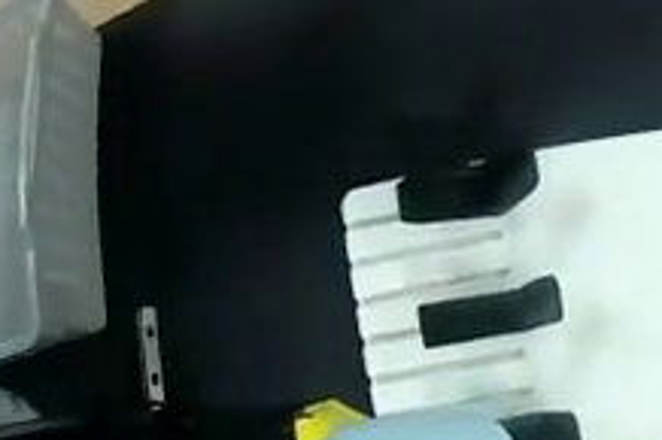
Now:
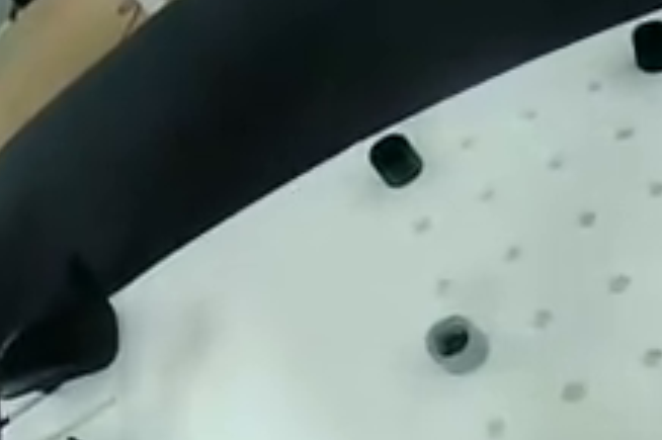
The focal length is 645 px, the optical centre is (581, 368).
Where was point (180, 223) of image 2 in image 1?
[547, 121]
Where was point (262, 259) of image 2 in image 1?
[632, 178]
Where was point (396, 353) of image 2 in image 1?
out of view
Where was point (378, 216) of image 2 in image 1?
out of view
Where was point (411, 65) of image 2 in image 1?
out of view
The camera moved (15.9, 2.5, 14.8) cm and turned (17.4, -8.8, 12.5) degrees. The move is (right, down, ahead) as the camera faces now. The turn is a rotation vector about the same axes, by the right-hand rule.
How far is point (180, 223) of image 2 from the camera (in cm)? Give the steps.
Same point in image 1: (547, 121)
Lens distortion: too large to triangulate
Depth ≈ 19.3 cm
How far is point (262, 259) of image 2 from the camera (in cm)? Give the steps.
Same point in image 1: (632, 178)
Lens distortion: too large to triangulate
Depth ≈ 17.4 cm
